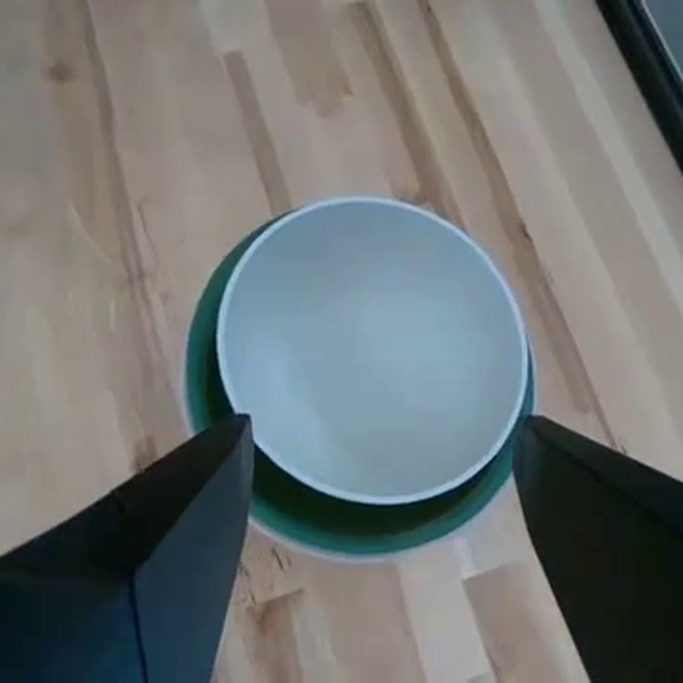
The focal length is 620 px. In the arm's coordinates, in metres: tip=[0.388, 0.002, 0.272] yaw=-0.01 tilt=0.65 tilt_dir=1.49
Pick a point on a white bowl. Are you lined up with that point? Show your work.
White bowl: pixel (369, 342)
Going straight down, the gripper lands at: (335, 494)
Gap right in the picture ≈ 0.019 m
Gap up in the picture ≈ 0.077 m
Picture right, in the arm's axes = (cos(yaw), sin(yaw)) = (cos(-0.01), sin(-0.01)) = (1.000, -0.010)
Picture up, in the arm's axes = (-sin(yaw), cos(yaw)) = (0.010, 1.000)
Move = gap right × picture right + gap up × picture up = 0.019 × (1.000, -0.010) + 0.077 × (0.010, 1.000) = (0.020, 0.077) m
Target = tip + move = (0.388, 0.002) + (0.020, 0.077) = (0.408, 0.079) m
Distance to move = √(0.020² + 0.077²) = 0.080 m
Lined up (within 0.02 m)? 0.080 ≥ 0.02, so no
